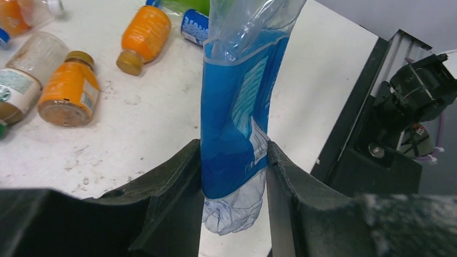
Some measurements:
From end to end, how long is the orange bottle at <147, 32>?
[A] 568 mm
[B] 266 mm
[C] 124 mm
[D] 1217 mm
[C] 124 mm
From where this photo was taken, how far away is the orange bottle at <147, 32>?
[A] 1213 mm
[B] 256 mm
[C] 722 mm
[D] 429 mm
[D] 429 mm
